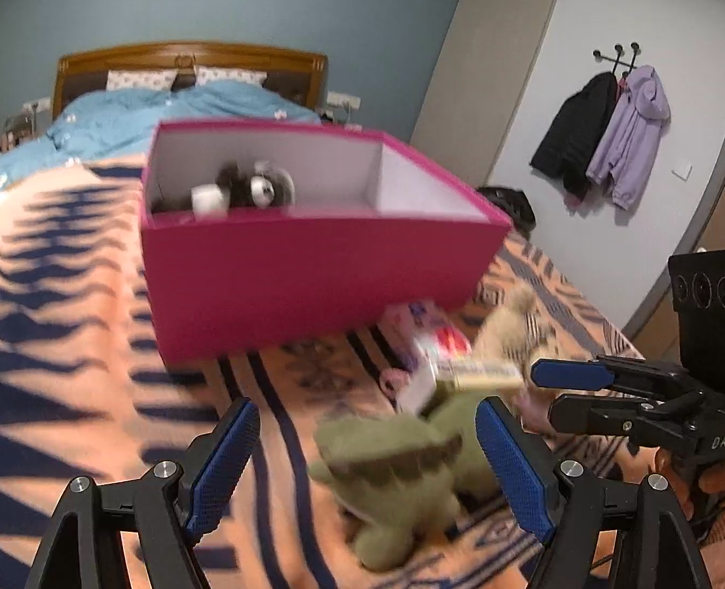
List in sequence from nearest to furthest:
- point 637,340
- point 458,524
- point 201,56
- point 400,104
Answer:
point 458,524, point 637,340, point 201,56, point 400,104

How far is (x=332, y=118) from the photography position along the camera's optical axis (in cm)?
211.2

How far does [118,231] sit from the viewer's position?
0.277 meters

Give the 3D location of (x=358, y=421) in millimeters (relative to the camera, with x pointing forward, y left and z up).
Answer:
(159, 2, -64)

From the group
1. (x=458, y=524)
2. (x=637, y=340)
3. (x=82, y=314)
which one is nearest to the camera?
(x=458, y=524)

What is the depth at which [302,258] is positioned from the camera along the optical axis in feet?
0.626

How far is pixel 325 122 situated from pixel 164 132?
2097 mm

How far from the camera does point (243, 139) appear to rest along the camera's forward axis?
0.334 metres

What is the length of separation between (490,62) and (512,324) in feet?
7.163

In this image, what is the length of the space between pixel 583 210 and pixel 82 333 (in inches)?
69.44

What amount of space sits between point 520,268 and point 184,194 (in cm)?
46.8

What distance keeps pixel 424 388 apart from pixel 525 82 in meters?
2.028

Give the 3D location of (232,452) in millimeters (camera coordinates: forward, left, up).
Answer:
(82, 37, -45)

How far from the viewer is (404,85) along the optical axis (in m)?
2.114

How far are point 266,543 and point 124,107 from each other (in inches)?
71.90

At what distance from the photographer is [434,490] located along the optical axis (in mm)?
131

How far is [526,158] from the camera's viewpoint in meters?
1.581

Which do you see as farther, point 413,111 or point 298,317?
point 413,111

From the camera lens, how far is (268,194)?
315mm

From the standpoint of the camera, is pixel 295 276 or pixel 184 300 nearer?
pixel 184 300

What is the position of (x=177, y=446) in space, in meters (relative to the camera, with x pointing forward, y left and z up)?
(0.152, 0.105, -0.084)

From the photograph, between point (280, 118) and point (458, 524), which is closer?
point (458, 524)

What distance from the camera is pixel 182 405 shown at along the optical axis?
173 mm
